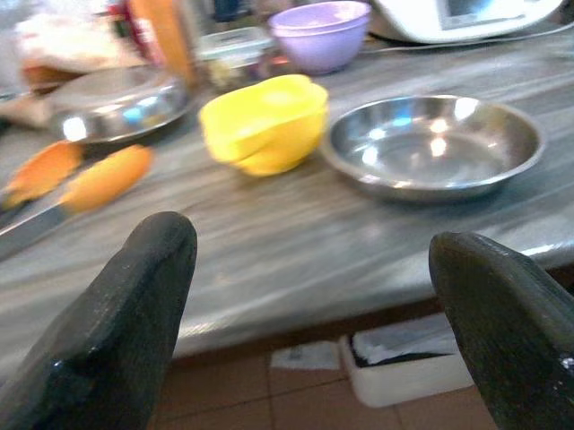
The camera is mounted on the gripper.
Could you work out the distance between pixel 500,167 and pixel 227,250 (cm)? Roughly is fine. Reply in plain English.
About 22cm, straight-line.
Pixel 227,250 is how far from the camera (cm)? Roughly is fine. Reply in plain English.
Its depth is about 26cm.
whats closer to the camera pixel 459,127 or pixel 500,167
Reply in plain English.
Looks like pixel 500,167.
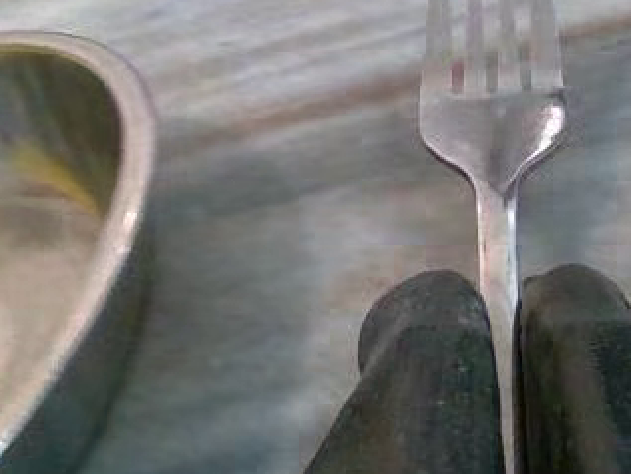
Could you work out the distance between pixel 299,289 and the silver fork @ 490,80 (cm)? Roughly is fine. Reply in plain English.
About 5cm, straight-line.
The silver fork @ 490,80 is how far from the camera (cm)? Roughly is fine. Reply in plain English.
Its depth is about 14cm.
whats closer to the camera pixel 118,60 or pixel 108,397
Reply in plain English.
Looks like pixel 108,397.
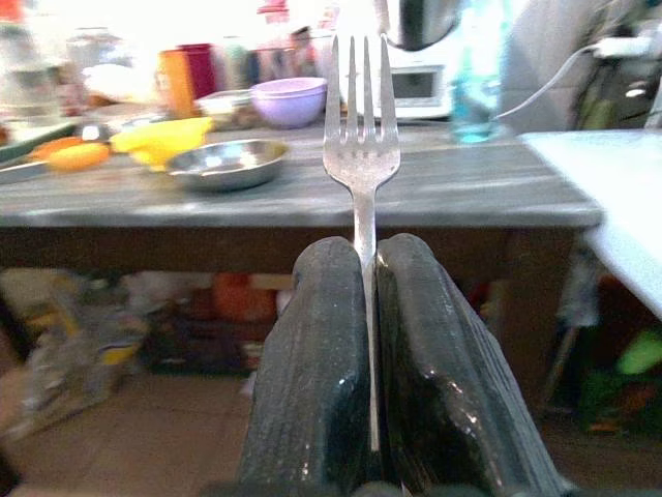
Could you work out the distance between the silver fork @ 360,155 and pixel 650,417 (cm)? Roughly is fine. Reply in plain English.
About 109cm, straight-line.
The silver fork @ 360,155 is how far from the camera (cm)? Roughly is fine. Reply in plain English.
Its depth is about 13cm.
